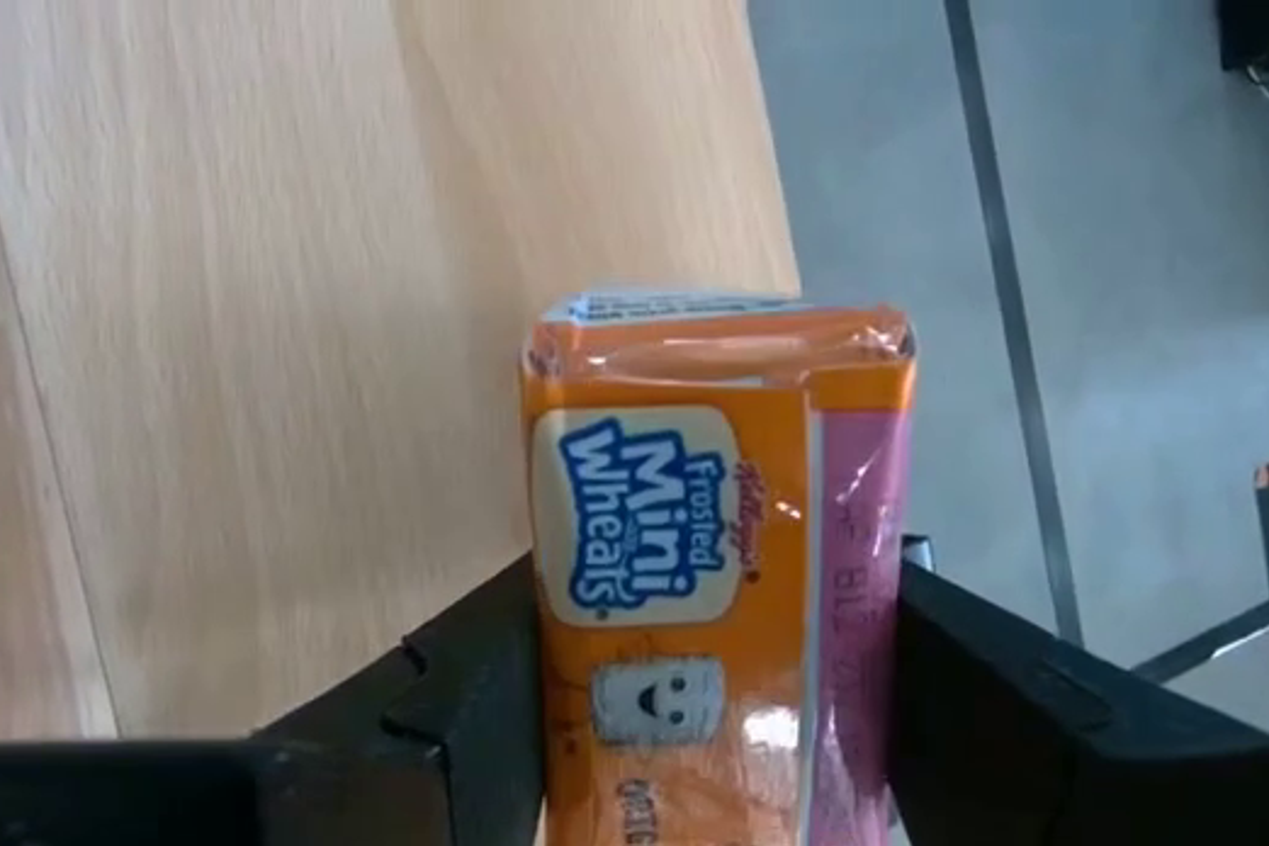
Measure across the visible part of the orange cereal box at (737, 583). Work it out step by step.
True span ≈ 3.7 cm
Edges: (538, 583), (898, 583)
Apparent span = 898 - 538 = 360 px
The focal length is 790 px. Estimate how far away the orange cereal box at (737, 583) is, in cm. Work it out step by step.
Distance = focal length * true span / apparent span = 790 * 3.7 / 360 = 8.1 cm
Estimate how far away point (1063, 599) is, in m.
1.719
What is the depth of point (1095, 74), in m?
1.847
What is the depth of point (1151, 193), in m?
1.913
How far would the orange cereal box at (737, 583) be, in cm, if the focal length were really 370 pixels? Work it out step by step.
Distance = focal length * true span / apparent span = 370 * 3.7 / 360 = 3.8 cm
